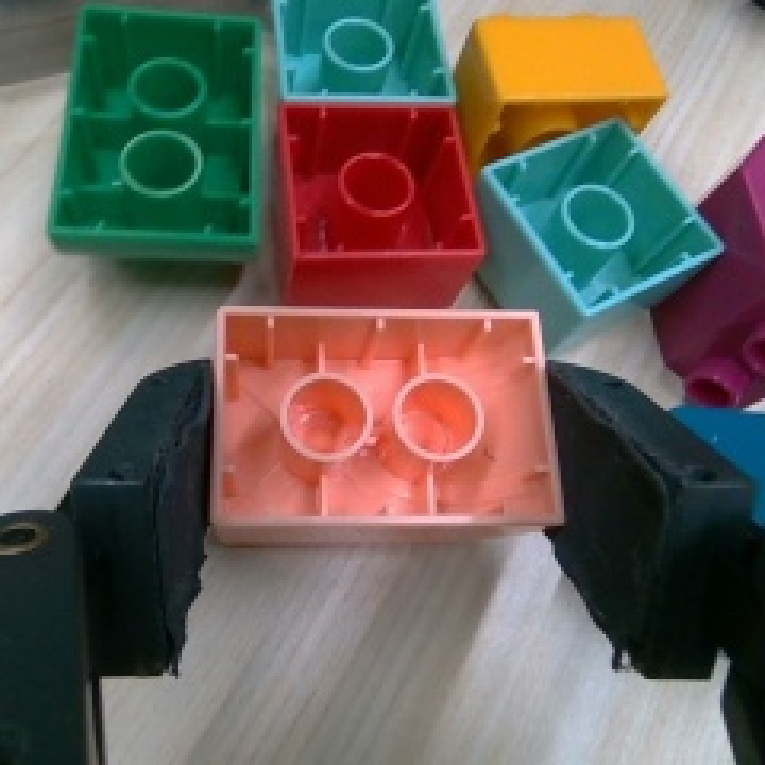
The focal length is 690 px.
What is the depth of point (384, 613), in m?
0.112
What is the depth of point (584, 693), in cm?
11.1
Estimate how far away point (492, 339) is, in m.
0.093
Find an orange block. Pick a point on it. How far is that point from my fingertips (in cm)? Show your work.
Where the fingertips would meet: at (376, 428), depth: about 11.4 cm
Orange block: at (556, 74), depth: about 11.9 cm
Ahead = object depth - fingertip depth = 11.9 - 11.4 = 0.5 cm
Right of the fingertips: about 3.2 cm
Down from the fingertips: about -6.1 cm
Distance = sqrt(ahead^2 + right^2 + down^2) = sqrt(0.5^2 + 3.2^2 + (-6.1)^2) = 6.9 cm
